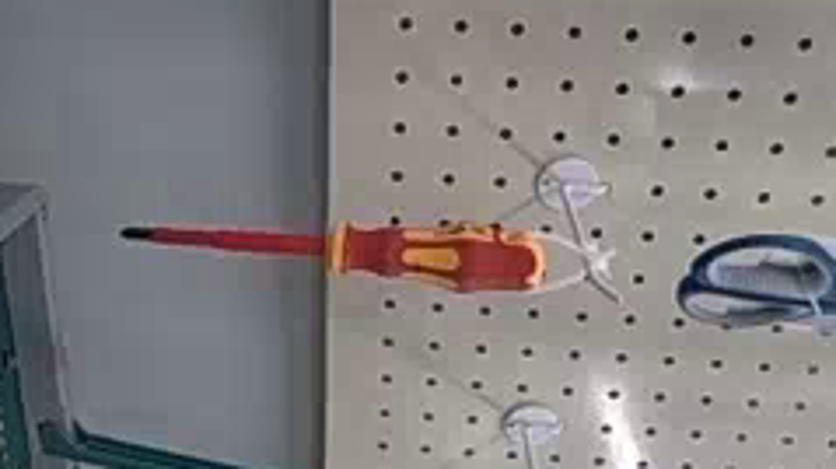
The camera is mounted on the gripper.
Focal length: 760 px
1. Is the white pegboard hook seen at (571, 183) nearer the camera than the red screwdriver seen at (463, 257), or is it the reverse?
the red screwdriver
